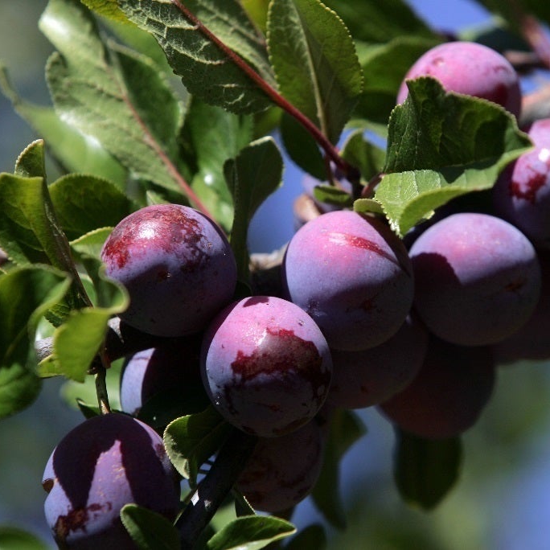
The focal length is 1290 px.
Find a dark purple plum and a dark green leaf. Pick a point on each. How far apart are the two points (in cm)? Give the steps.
Dark purple plum: pixel (266, 366), depth: about 34.3 cm
Dark green leaf: pixel (331, 465), depth: about 49.3 cm
Offset in the image plane: about 5.1 cm
Depth offset = 49.3 - 34.3 = 15.0 cm
Straight-line distance = sqrt(offset in the image plane^2 + depth offset^2) = sqrt(5.1^2 + 15.0^2) = 15.8 cm
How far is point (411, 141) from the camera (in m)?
0.35
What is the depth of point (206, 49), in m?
0.38
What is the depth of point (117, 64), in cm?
43.9
